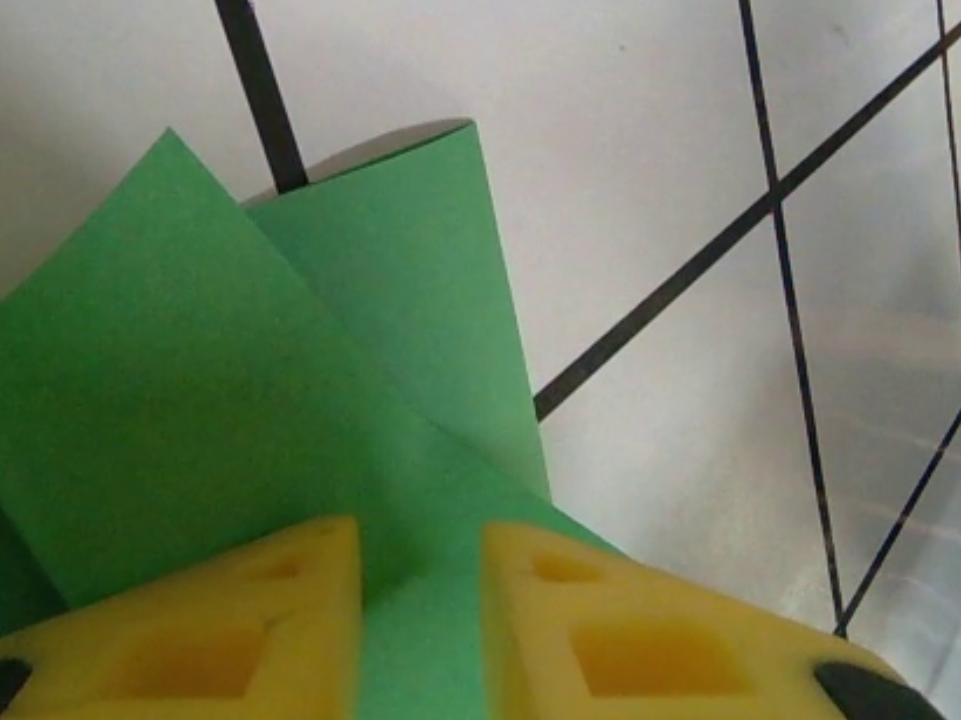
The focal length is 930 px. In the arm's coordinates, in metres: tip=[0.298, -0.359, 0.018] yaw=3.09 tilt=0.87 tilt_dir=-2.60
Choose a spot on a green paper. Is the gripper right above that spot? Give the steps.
Green paper: at (174, 391)
Going straight down, the gripper lands at: (390, 557)
Gap right in the picture ≈ -0.025 m
Gap up in the picture ≈ 0.021 m
Picture right, in the arm's axes = (cos(yaw), sin(yaw)) = (cos(3.09), sin(3.09)) = (-0.999, 0.052)
Picture up, in the arm's axes = (-sin(yaw), cos(yaw)) = (-0.052, -0.999)
Move = gap right × picture right + gap up × picture up = -0.025 × (-0.999, 0.052) + 0.021 × (-0.052, -0.999) = (0.024, -0.022) m
Target = tip + move = (0.298, -0.359) + (0.024, -0.022) = (0.322, -0.381) m
Length of the move = √(0.024² + (-0.022)²) = 0.033 m
Lined up (within 0.02 m)? 0.033 ≥ 0.02, so no
